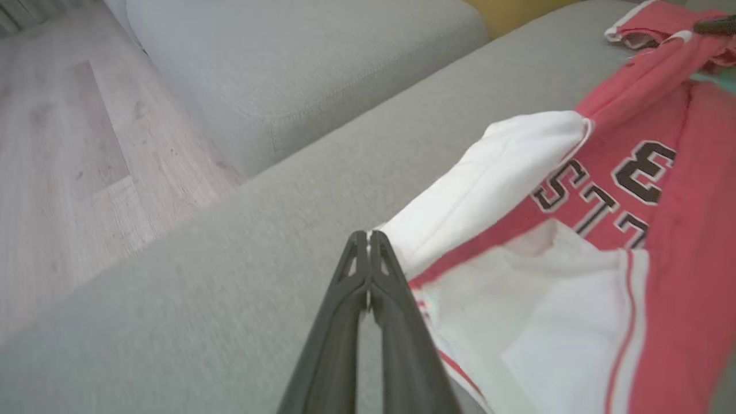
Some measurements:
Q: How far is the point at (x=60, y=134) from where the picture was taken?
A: 1.041 meters
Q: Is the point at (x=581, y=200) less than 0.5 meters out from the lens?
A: yes
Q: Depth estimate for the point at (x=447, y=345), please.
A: 0.171 meters
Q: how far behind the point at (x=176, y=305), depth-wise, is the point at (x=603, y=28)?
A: 0.173 meters
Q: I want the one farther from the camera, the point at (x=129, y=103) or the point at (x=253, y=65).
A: the point at (x=129, y=103)
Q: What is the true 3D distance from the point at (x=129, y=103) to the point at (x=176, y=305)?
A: 1.343 meters
